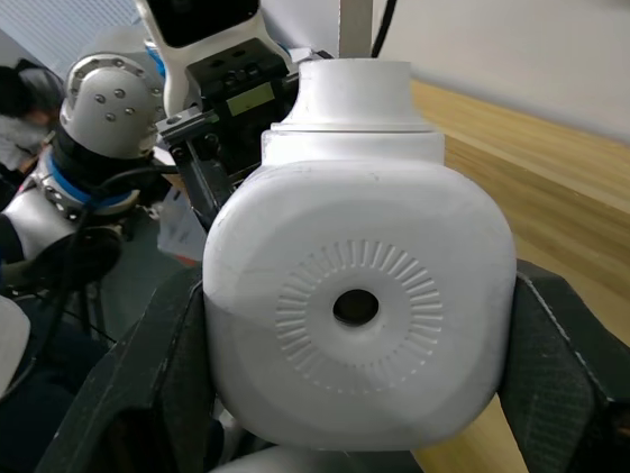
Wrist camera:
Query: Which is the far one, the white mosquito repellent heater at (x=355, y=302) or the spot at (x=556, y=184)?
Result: Farther: the spot at (x=556, y=184)
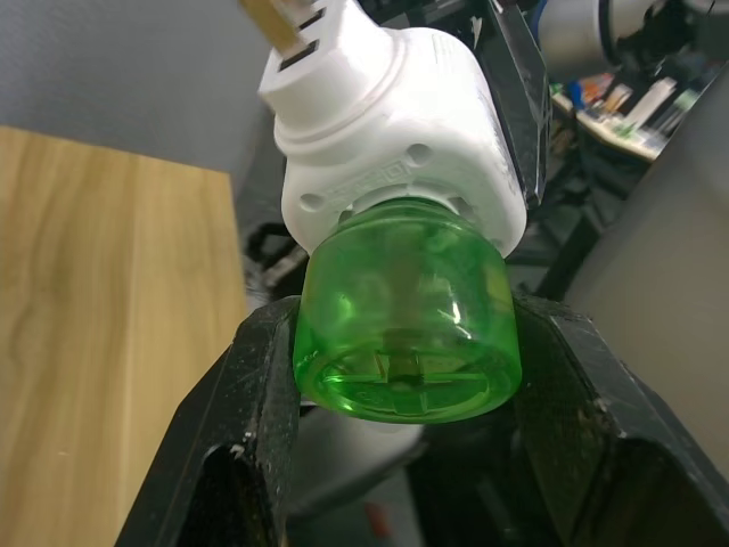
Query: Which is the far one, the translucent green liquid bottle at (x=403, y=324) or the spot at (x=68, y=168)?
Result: Farther: the spot at (x=68, y=168)
